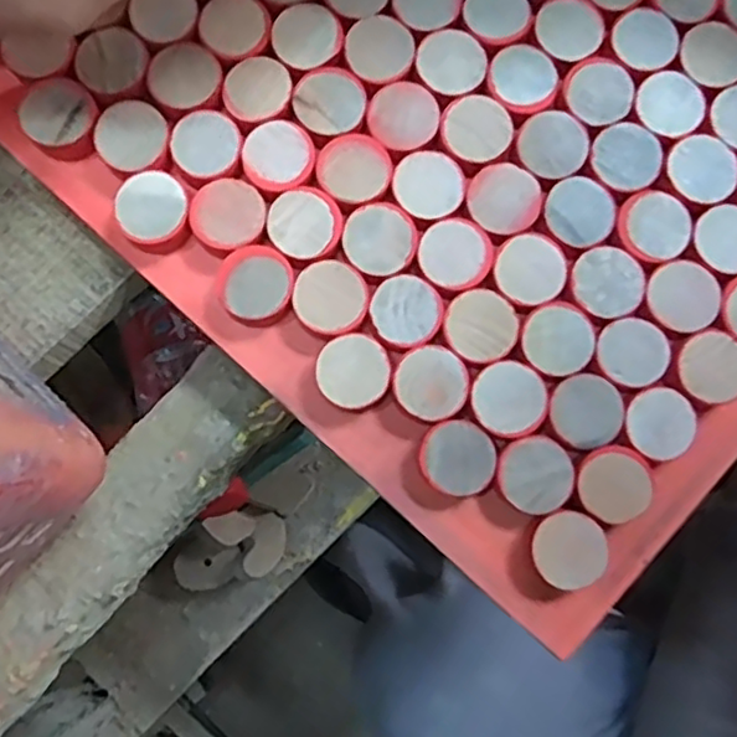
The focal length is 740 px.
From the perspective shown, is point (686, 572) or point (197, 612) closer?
point (686, 572)

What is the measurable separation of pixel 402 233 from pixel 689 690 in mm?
210

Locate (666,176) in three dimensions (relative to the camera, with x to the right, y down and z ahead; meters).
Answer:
(0.091, -0.058, 0.224)

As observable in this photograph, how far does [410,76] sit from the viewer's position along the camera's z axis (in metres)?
0.227

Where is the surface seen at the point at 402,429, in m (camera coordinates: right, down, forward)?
(0.010, 0.019, 0.223)

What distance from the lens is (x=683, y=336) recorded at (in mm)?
218

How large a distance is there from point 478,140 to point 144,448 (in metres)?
0.146

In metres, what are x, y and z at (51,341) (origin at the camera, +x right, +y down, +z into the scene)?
(-0.099, -0.008, 0.229)

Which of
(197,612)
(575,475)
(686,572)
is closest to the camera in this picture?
(575,475)

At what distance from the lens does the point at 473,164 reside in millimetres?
223

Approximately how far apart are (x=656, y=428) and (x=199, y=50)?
0.587ft

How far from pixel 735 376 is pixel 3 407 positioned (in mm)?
197

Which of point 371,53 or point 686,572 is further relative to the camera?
point 686,572

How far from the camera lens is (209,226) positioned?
0.219 m

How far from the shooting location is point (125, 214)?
8.62 inches

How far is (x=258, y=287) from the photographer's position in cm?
21.7

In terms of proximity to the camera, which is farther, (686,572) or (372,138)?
(686,572)

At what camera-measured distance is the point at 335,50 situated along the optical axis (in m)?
0.227

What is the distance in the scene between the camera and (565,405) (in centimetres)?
21.5

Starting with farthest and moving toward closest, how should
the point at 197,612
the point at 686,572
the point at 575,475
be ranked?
the point at 197,612
the point at 686,572
the point at 575,475

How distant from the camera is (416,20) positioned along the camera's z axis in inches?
9.00

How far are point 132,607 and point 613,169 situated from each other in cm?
43.3

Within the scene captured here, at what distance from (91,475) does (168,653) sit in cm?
34.8
